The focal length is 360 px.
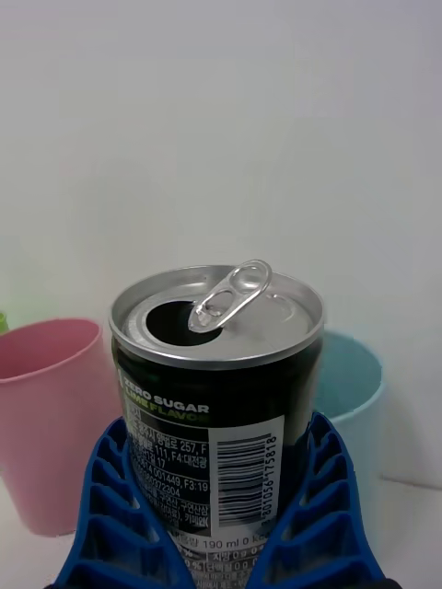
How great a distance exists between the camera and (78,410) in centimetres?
40.6

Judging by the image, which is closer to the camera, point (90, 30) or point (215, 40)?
point (215, 40)

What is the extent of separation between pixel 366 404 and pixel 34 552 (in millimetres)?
419

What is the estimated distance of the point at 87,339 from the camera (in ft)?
1.610

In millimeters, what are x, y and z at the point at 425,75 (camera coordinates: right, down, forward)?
(177, -188, 304)

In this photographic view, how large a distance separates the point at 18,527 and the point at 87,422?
0.584ft

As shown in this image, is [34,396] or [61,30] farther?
[61,30]

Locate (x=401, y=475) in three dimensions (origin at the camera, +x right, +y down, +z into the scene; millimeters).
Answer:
(227, 220, 441)

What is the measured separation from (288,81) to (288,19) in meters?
0.051

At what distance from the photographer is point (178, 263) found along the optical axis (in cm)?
46.9

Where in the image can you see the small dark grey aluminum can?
(217, 406)

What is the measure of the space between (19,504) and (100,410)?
14.9 cm

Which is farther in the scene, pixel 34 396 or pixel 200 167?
pixel 200 167

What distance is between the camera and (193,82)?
382 mm

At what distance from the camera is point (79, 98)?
44.0 centimetres

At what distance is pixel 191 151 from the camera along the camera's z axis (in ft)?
1.339

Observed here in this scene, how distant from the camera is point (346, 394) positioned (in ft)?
1.224

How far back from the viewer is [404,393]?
1.319 ft
